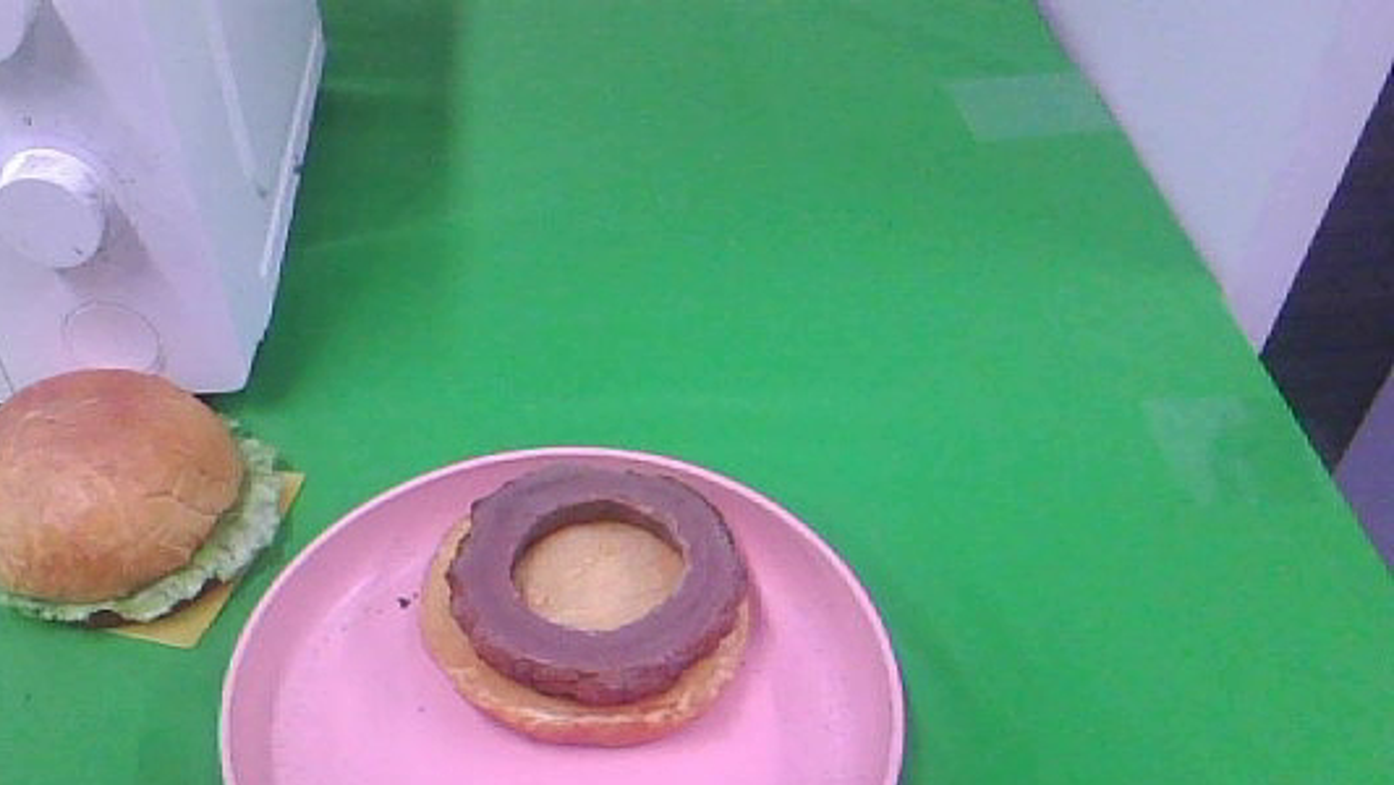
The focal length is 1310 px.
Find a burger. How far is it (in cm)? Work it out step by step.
Pixel: (105, 495)
Edge pixels: (115, 370), (115, 621)
Size in the image = 621 - 370 = 251 px
Physical size ≈ 8.6 cm
Distance = focal length · physical size / size in the image = 1310 · 8.6 / 251 = 44.9 cm
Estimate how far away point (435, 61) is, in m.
0.70
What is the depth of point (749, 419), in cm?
49.8
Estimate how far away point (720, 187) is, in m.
0.60
